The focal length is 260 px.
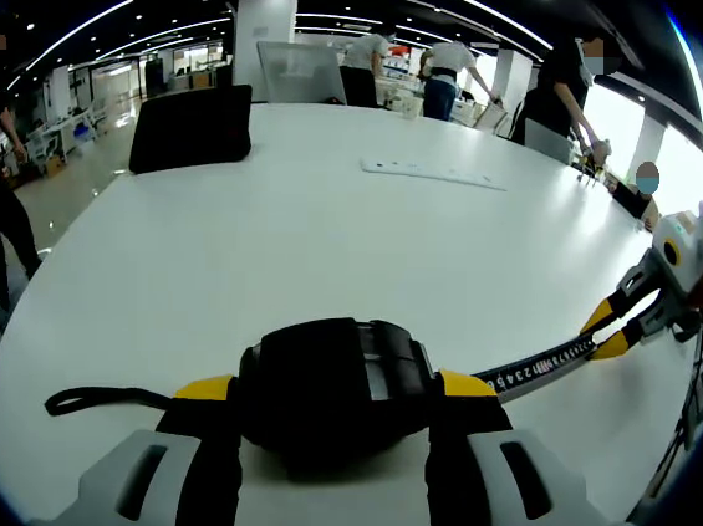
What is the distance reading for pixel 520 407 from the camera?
0.486 ft

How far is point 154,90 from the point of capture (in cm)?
319.7

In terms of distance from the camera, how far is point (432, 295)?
0.23m

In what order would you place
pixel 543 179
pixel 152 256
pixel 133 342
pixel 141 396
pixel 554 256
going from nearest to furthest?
1. pixel 141 396
2. pixel 133 342
3. pixel 152 256
4. pixel 554 256
5. pixel 543 179

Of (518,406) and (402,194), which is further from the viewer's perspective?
(402,194)

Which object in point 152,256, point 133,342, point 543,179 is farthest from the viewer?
point 543,179

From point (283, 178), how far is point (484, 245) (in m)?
0.28

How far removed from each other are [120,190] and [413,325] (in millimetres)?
465

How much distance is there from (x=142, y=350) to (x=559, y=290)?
1.421ft

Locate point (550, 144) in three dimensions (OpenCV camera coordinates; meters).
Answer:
(1.082, -0.620, 1.001)

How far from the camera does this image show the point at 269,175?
0.35 meters

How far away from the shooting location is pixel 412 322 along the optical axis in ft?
0.66

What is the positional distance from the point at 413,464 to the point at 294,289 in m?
0.16

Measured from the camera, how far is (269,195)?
311 millimetres

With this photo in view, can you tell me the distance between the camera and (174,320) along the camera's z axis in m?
0.17

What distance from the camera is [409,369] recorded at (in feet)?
0.27

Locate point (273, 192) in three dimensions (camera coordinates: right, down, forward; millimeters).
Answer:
(-100, -91, 317)

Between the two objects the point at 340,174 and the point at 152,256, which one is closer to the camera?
the point at 152,256

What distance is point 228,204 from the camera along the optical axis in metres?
0.29

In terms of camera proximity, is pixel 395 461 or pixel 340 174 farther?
pixel 340 174

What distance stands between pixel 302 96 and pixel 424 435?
1128 millimetres

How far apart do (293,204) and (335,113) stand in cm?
57.7

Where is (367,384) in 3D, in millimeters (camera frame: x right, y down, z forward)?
(5, 36, 72)
